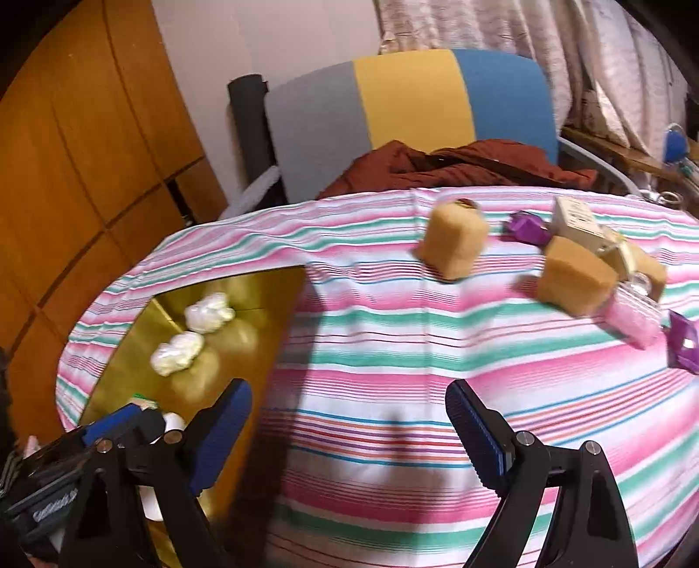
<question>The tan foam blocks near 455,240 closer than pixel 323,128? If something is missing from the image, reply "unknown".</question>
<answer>yes</answer>
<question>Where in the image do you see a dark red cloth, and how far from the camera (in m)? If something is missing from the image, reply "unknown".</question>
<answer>459,166, 0.478 meters</answer>
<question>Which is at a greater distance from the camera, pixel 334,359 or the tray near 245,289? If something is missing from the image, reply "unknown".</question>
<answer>tray near 245,289</answer>
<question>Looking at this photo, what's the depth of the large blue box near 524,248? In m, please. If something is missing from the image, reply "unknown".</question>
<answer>unknown</answer>
